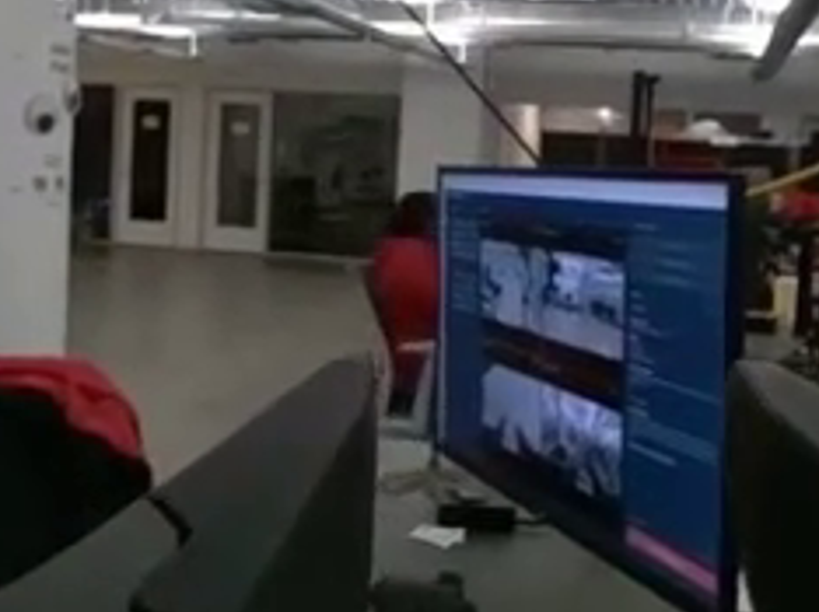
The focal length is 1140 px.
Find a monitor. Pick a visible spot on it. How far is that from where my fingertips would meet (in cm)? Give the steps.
Where the fingertips would meet: at (555, 402), depth ~ 10.9 cm
Monitor: at (589, 382), depth ~ 125.6 cm
Ahead = object depth - fingertip depth = 125.6 - 10.9 = 114.7 cm
Right of the fingertips ~ 14.9 cm
Down from the fingertips ~ 17.3 cm
Distance = sqrt(ahead**2 + right**2 + down**2) = sqrt(114.7**2 + 14.9**2 + 17.3**2) = 117.0 cm
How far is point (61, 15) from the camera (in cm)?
480.4
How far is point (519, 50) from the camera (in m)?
5.76
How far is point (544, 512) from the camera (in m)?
1.36
